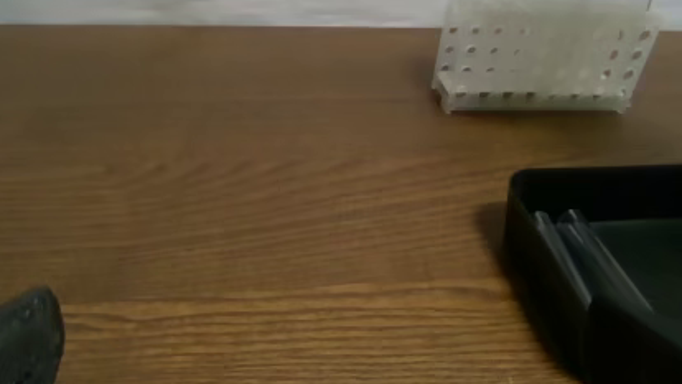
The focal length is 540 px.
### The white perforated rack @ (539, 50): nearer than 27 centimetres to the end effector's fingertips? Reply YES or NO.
NO

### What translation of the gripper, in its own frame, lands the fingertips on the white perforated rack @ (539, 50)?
right by 17.9 centimetres / down by 7.1 centimetres / forward by 37.3 centimetres

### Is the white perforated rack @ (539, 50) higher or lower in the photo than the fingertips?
higher

